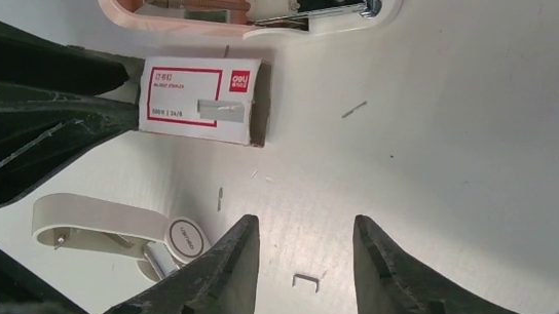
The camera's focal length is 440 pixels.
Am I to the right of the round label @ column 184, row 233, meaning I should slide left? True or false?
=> true
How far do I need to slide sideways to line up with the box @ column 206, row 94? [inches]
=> My estimate is 1.8in to the left.
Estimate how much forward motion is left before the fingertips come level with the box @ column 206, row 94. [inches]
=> 3.0in.
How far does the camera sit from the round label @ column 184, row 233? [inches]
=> Somewhere near 8.7in.
